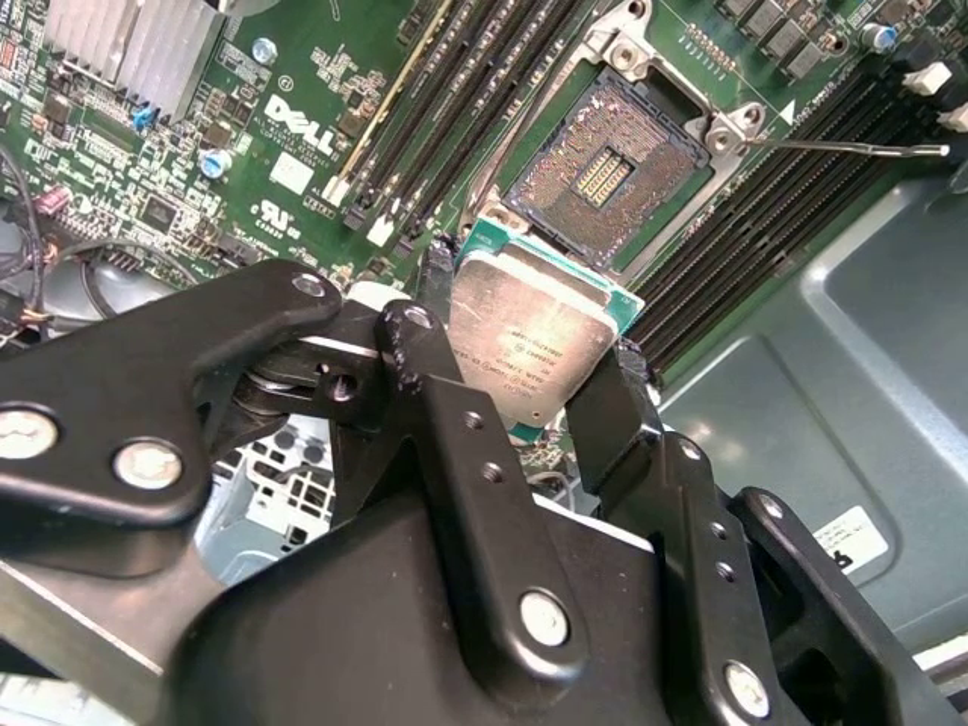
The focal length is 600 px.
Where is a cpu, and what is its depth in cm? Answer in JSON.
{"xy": [522, 324], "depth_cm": 14.3}
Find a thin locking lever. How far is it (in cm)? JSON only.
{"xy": [867, 147], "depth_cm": 20.4}
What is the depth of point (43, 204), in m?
0.23
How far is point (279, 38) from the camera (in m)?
0.20
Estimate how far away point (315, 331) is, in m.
0.10
